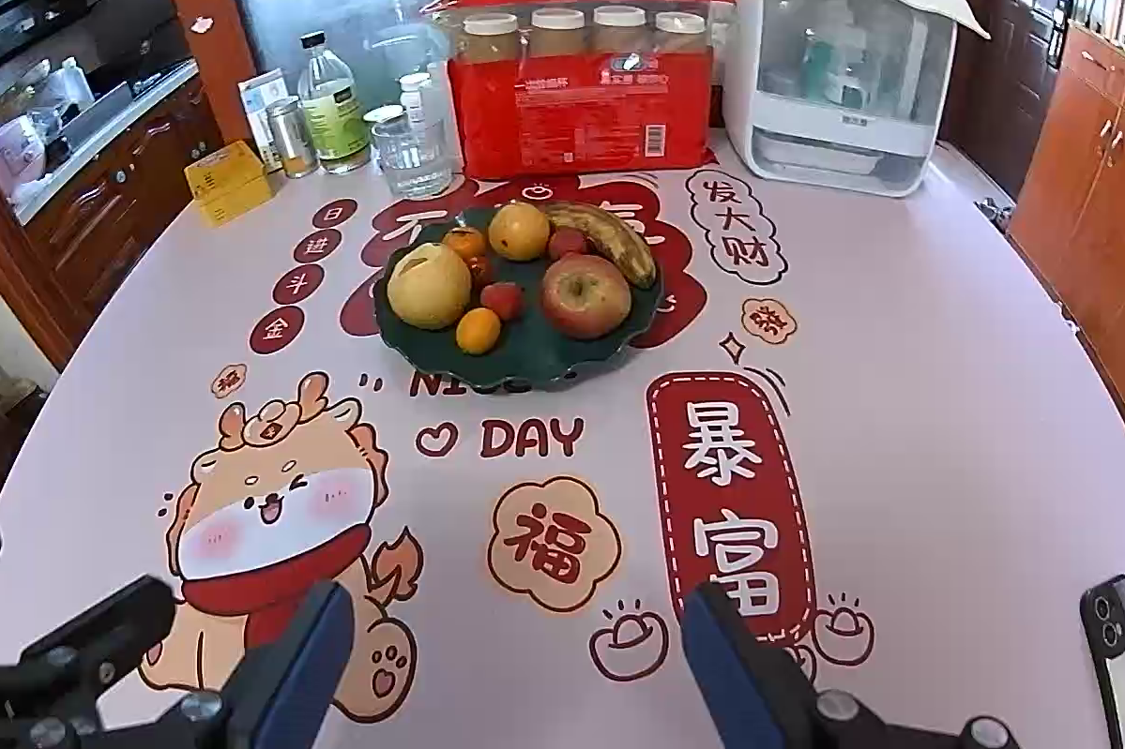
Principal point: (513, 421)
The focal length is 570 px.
Query: position of the red apple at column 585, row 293 wrt camera, x right, y down, z forward, units centimetres?
Result: (4.9, -10.4, 40.2)
